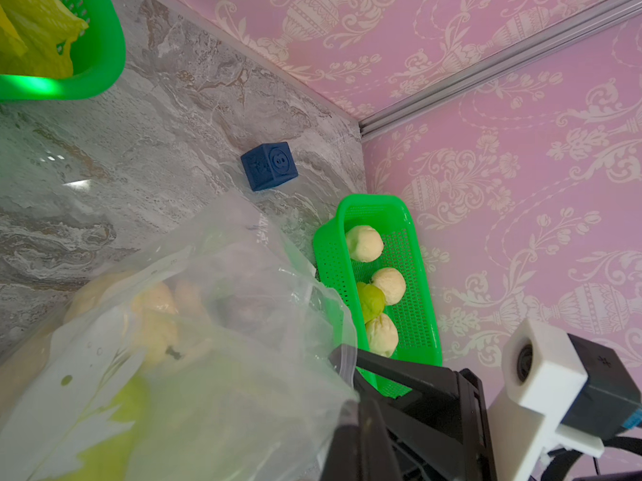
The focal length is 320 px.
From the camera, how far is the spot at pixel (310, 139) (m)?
Relative to the camera, the spot at pixel (310, 139) sits at a depth of 0.65 m.
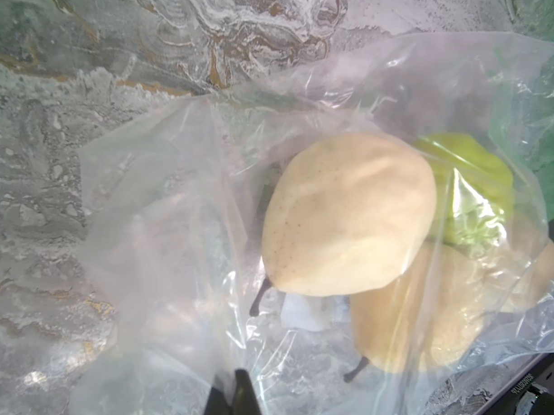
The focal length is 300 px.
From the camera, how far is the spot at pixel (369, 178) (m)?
Relative to the camera, the spot at pixel (369, 178) sits at a depth of 0.14 m.
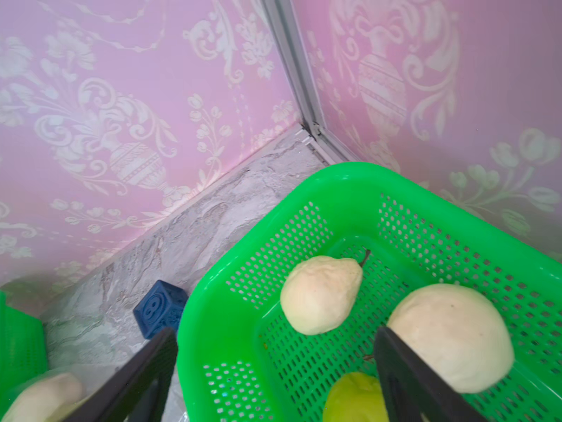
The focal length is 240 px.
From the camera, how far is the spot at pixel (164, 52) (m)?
Relative to the camera, the spot at pixel (164, 52) sits at a depth of 0.34 m.
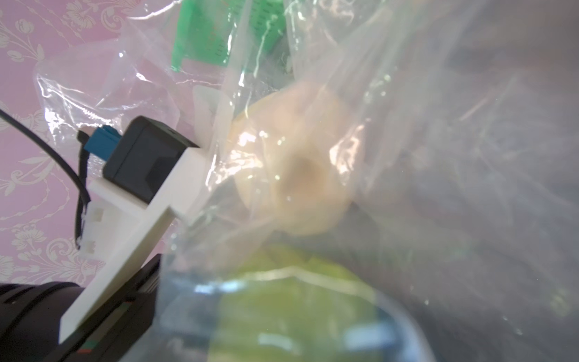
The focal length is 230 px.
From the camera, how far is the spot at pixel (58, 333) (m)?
Relative to the camera, the spot at pixel (58, 333) sits at a depth of 0.11 m.
